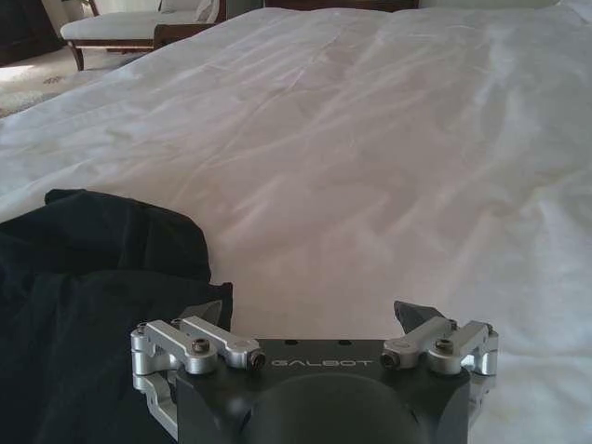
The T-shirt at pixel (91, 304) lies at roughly 26.5cm from the camera.
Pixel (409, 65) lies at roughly 75.6cm from the camera.
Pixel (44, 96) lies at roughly 284.2cm from the camera.
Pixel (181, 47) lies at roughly 101.5cm from the camera.
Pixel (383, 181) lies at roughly 43.4cm from the camera.
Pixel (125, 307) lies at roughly 25.7cm from the camera.
